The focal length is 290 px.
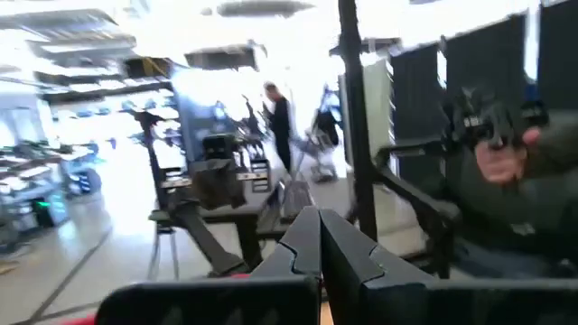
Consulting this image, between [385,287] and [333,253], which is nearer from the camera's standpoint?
[385,287]

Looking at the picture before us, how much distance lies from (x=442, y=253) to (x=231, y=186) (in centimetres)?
72.8

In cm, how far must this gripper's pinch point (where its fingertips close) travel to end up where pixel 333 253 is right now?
2.9

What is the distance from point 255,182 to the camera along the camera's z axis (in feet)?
1.735

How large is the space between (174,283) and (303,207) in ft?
3.942

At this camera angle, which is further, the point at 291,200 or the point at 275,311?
the point at 291,200

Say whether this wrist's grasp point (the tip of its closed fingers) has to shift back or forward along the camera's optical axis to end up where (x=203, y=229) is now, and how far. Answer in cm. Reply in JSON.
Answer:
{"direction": "forward", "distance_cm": 67.8}

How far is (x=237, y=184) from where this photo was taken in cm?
49.8

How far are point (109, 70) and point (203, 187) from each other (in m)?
5.002

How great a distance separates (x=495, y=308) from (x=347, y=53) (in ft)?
2.148

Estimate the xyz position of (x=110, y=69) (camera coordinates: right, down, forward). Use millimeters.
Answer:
(-2783, -1474, 4455)

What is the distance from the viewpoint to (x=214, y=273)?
2.314 ft

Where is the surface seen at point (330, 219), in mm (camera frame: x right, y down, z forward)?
(12, 17, 92)

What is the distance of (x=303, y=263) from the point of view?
6.4 centimetres

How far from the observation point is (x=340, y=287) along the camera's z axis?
0.253 ft

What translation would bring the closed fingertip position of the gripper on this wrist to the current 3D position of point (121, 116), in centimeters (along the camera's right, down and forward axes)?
(-272.0, -81.2, 451.6)

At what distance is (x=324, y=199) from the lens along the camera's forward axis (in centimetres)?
138.3

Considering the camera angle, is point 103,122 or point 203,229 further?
point 103,122

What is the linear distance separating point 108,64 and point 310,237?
5.418 metres

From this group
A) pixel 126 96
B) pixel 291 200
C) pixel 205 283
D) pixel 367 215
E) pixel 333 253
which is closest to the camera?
pixel 205 283

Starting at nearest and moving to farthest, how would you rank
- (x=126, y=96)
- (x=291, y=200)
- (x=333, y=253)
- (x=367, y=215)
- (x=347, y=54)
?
(x=333, y=253), (x=347, y=54), (x=367, y=215), (x=291, y=200), (x=126, y=96)

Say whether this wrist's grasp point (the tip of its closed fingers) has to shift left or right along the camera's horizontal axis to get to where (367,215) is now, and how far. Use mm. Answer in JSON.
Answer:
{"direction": "right", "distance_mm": 187}

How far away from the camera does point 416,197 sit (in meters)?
0.927

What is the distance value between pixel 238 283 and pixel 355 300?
0.041m

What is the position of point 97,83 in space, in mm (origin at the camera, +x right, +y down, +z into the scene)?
(-3011, -1274, 4481)

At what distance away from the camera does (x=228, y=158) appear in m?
0.524

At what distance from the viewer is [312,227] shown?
85mm
